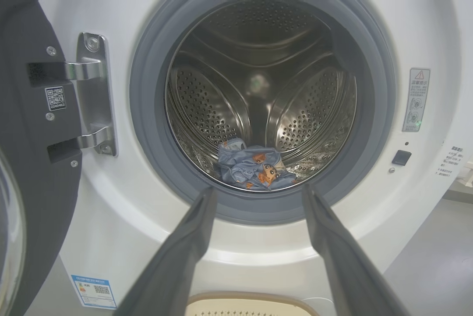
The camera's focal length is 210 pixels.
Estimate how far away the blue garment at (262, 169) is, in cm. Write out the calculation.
Physical size ≈ 16.7 cm
Edges: (218, 156), (295, 179)
Size in pixels = √((295 − 218)² + (179 − 156)²) = 80 px
Depth = focal length × physical size ÷ size in pixels = 210 × 16.7 ÷ 80 = 43.8 cm
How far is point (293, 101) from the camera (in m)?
0.602
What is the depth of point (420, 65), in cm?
24.8
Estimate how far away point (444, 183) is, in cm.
31.7
